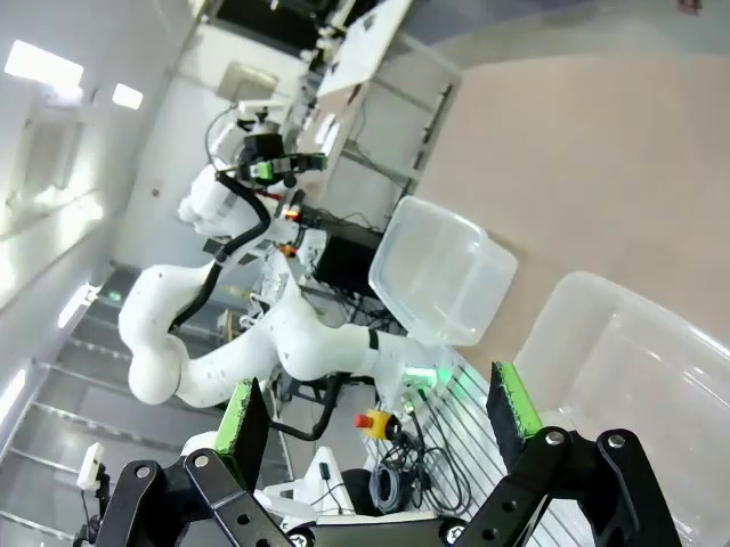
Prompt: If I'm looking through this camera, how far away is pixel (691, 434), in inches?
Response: Close to 12.6 in.

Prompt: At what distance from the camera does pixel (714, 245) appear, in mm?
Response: Maybe 350 mm.

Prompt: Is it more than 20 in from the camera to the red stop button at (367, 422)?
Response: Yes

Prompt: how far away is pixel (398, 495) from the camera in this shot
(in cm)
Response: Estimated at 89.5 cm.

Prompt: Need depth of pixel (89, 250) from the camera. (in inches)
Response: 153.0 in.

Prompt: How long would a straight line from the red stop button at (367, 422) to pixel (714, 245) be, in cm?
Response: My estimate is 90.9 cm.

